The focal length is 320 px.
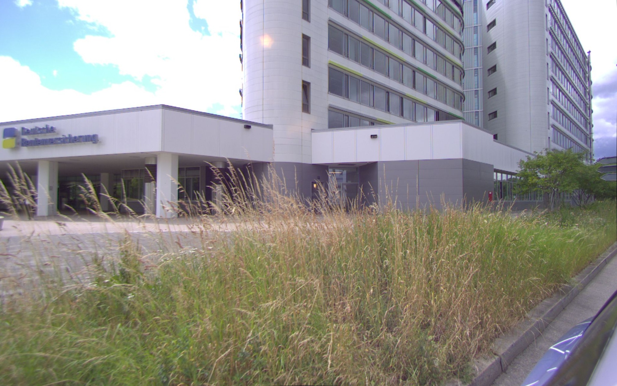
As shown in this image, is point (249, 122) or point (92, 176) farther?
point (92, 176)

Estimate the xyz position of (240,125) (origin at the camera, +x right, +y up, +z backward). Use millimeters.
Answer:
(-4065, 3901, -20173)

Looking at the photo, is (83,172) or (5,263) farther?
(83,172)

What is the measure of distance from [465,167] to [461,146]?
1310 mm

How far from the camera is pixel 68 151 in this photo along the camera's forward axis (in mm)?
19088

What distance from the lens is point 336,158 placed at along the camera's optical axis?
22592 millimetres

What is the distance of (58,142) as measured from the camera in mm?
18942

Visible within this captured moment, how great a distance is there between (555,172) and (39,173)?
2961 cm

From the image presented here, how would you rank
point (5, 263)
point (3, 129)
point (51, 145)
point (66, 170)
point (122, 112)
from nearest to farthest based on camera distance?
1. point (5, 263)
2. point (122, 112)
3. point (51, 145)
4. point (3, 129)
5. point (66, 170)

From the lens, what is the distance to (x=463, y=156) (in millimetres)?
20087

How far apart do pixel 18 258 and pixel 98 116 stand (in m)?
14.9

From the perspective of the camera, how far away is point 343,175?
2971cm

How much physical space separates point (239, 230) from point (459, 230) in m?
7.70

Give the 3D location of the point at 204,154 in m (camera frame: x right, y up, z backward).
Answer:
(-5.82, 1.96, -18.51)

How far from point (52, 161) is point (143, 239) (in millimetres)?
18177

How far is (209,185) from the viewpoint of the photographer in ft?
81.9

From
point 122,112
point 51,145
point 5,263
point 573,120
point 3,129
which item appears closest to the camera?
point 5,263

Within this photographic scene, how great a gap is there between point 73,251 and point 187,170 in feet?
66.4

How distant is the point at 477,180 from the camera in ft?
69.8

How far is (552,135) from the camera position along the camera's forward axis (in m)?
43.2

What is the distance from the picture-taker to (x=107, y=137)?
1814 cm

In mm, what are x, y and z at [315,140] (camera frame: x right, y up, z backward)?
(806, 3419, -23111)

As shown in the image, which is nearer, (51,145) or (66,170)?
(51,145)
